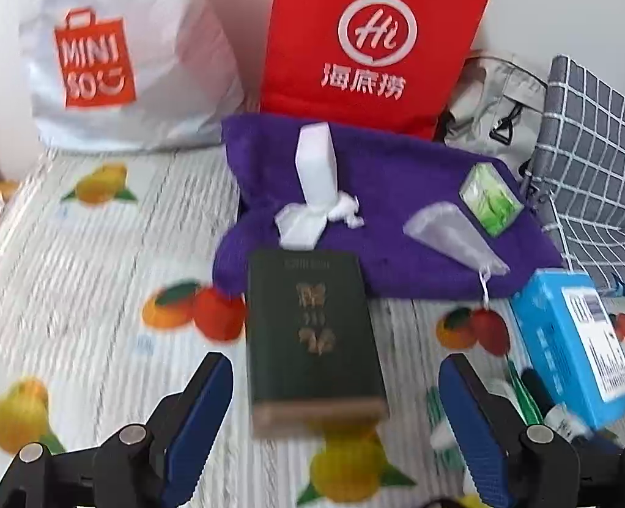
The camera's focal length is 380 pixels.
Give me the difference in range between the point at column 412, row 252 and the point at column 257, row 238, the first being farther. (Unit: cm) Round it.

The point at column 412, row 252 is more remote from the camera than the point at column 257, row 238 by 5 centimetres.

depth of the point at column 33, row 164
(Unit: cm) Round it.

Relative to the camera, the point at column 33, row 164 sits at a depth of 35 centimetres.

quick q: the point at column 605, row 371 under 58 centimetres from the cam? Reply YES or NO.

YES.

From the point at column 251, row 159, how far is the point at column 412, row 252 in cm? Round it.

The actual distance between the point at column 251, row 159 and the point at column 412, row 252 is close to 18 centimetres.

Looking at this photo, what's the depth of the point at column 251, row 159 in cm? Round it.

The scene depth at the point at column 251, row 159 is 35 centimetres.

